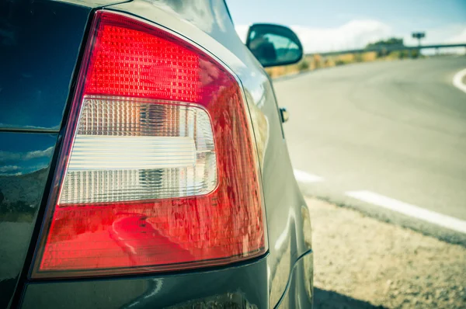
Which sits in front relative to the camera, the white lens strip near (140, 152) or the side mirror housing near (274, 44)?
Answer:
white lens strip
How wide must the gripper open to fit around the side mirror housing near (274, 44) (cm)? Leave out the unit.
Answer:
18.7
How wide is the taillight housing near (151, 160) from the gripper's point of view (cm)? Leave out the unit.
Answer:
32.9
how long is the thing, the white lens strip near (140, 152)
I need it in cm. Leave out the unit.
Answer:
23.6
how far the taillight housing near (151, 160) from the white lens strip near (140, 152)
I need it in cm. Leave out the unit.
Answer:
2.2
